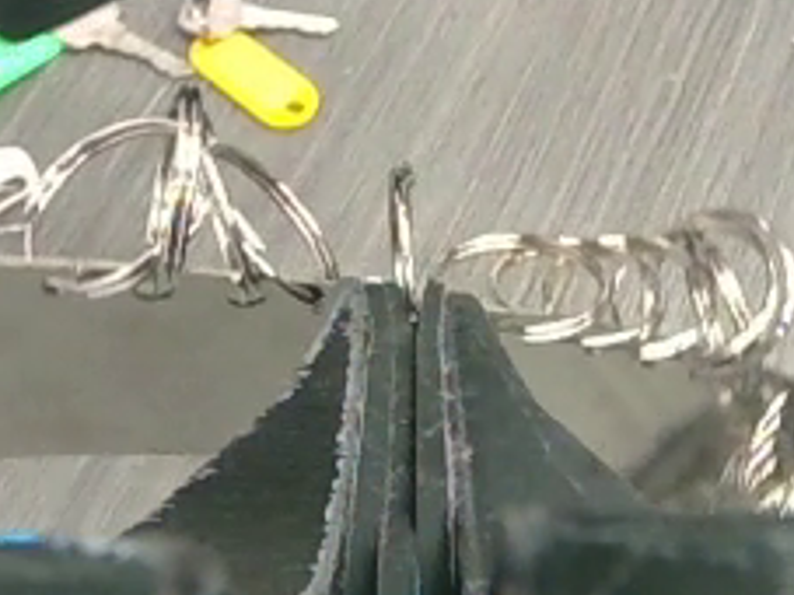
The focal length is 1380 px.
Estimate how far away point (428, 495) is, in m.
0.087
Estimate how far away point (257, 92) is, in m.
0.444
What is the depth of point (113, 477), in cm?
36.5
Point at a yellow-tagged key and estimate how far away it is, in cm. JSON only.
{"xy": [232, 64], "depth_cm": 44.9}
